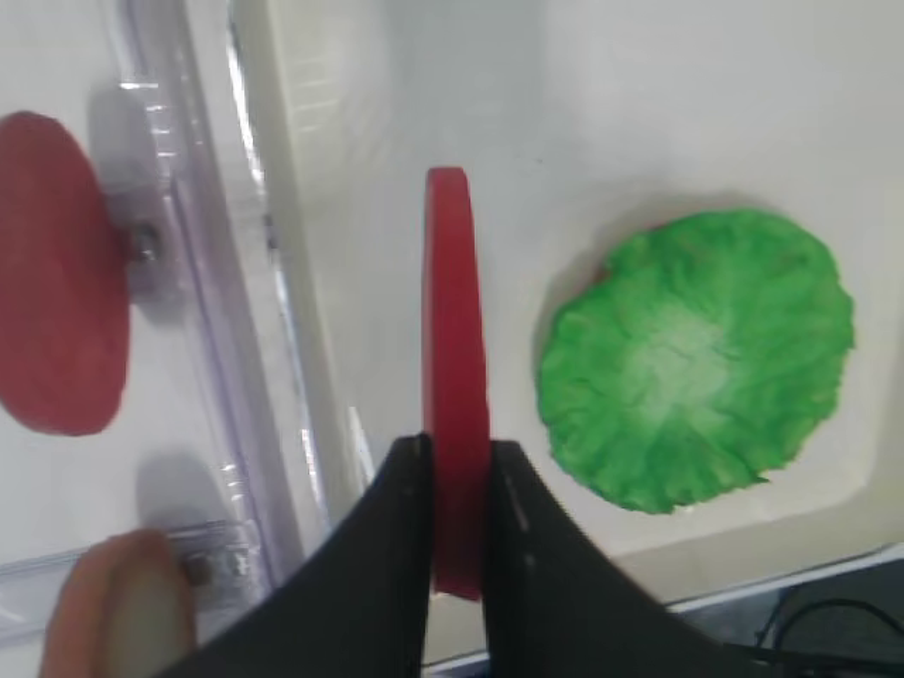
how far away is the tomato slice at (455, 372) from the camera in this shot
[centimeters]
Estimated at 10.0 cm.
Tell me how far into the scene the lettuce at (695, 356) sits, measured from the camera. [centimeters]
Roughly 24.9 cm.
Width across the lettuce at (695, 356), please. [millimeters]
Somewhere near 120 mm.
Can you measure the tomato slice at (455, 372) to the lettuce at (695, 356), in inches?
Roughly 6.8 in.
